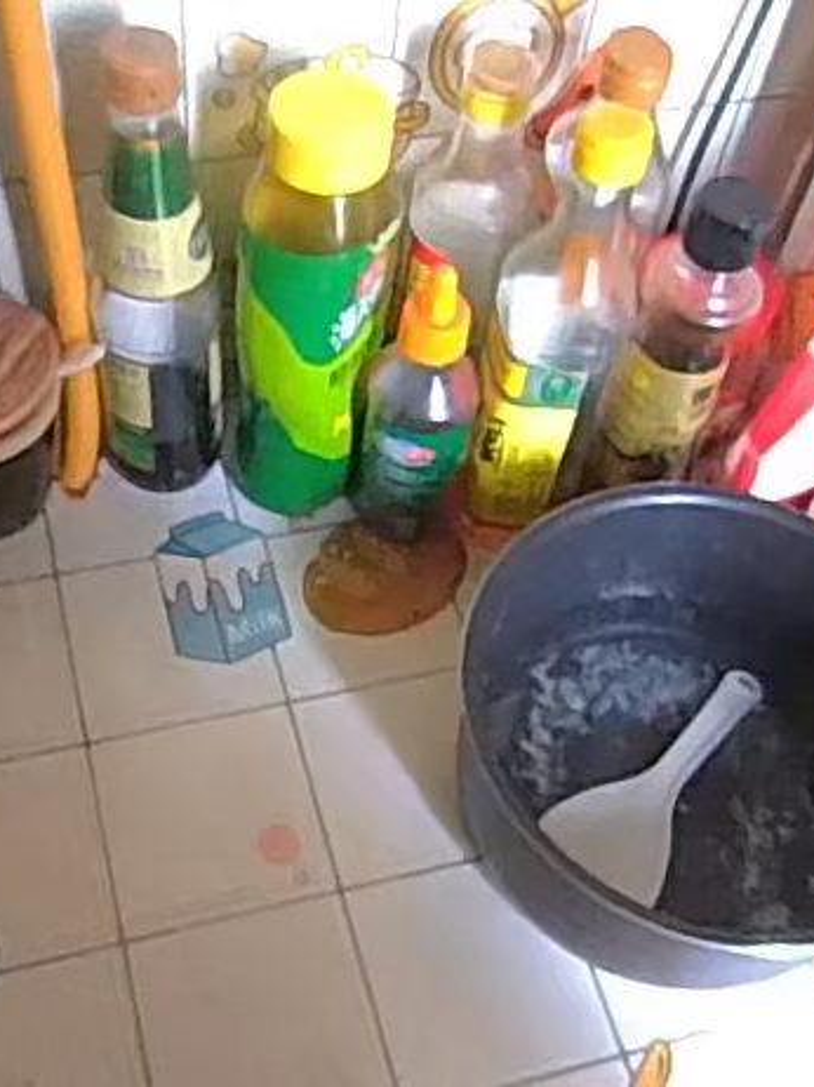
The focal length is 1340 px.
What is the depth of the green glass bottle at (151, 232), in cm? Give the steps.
Edges: (145, 26), (168, 493)
Actual size ≈ 22.3 cm
Size in the image = √((168 - 145)² + (493 - 26)²) = 468 px
Depth = focal length × actual size / size in the image = 1340 × 22.3 / 468 = 63.9 cm
